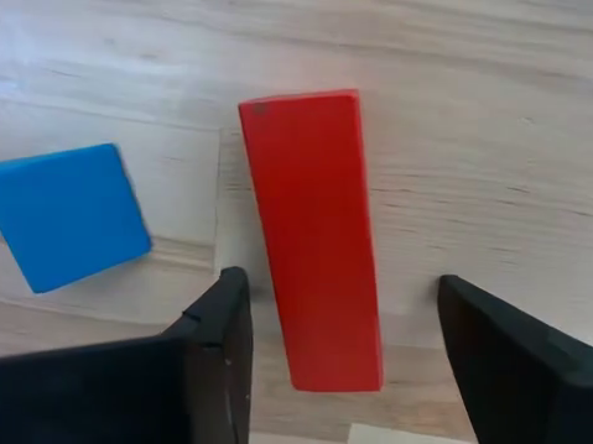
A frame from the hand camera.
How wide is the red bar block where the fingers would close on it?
0.9 inches.
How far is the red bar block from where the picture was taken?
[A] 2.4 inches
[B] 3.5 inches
[B]
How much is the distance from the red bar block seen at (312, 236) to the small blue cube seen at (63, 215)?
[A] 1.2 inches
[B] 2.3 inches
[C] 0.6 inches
[B]
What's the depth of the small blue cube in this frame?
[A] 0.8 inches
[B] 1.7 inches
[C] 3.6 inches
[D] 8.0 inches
[C]
